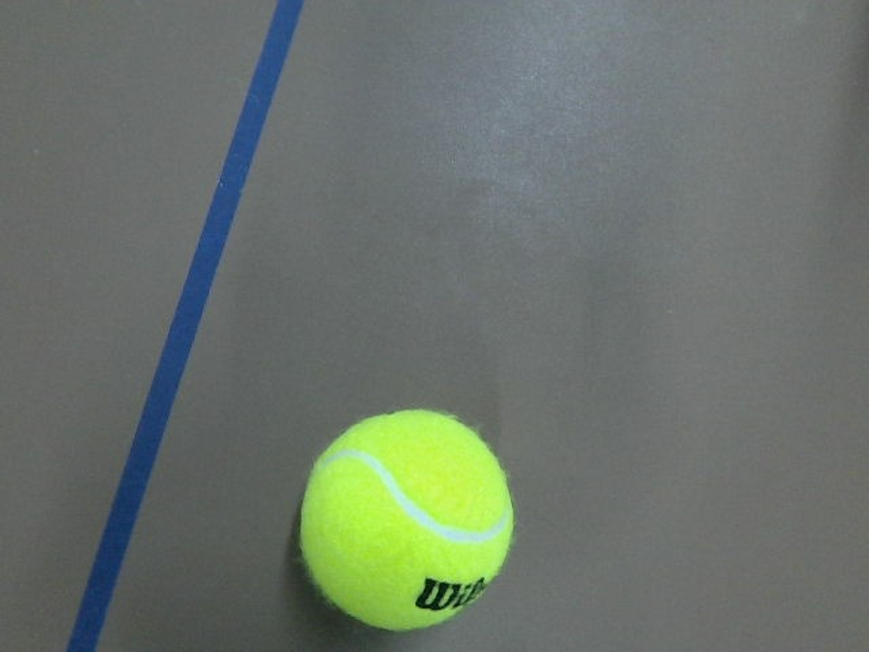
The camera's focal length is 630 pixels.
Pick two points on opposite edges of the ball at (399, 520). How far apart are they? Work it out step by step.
True size ≈ 6.5 cm
Opposite edges: (300, 520), (512, 520)
Size in the image = 512 - 300 = 212 px
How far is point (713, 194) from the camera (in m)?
0.254
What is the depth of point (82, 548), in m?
0.231
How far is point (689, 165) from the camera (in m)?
0.254
